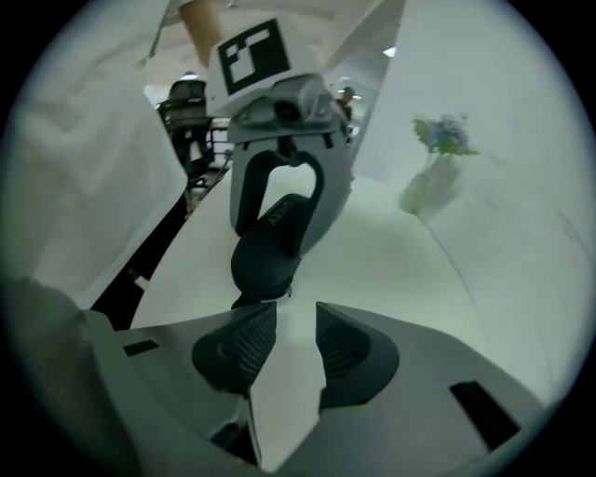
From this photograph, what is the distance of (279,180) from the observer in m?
0.354

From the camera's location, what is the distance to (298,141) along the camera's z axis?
9.8cm

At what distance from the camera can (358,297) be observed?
172 millimetres

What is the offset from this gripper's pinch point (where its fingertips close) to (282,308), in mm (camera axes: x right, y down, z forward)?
(-10, 29, 40)

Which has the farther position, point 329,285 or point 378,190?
point 378,190

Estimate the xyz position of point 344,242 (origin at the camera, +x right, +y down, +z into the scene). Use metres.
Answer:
(0.083, 0.012, 0.243)

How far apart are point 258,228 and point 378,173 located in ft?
2.420

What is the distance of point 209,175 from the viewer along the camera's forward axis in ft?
5.772

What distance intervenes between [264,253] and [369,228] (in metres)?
0.250

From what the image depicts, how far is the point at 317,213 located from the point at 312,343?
0.129m

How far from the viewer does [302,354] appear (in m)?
0.115

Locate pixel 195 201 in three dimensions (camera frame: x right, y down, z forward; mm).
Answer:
(-1150, -384, 1354)

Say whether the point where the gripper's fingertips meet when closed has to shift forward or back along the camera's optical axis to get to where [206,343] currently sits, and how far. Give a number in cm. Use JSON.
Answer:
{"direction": "back", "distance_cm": 6.3}

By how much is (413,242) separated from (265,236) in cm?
35.2

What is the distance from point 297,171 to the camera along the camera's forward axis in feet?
1.355

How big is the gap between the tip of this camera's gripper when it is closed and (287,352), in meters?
0.062

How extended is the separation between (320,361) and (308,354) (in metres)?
0.014

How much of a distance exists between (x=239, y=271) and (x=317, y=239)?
74 mm

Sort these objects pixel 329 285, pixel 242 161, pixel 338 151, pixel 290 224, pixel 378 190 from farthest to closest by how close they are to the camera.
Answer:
pixel 378 190
pixel 329 285
pixel 290 224
pixel 242 161
pixel 338 151

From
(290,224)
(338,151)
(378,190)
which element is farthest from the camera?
(378,190)

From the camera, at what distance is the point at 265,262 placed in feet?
0.399

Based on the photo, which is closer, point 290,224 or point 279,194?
point 290,224

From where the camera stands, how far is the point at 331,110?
0.079m

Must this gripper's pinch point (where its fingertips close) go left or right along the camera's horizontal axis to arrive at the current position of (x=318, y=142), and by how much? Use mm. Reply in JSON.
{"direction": "right", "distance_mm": 22}

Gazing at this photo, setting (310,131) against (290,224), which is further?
(290,224)

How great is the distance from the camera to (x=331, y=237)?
24.6 centimetres

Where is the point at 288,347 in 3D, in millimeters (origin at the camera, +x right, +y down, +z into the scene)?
(-9, 111, 117)
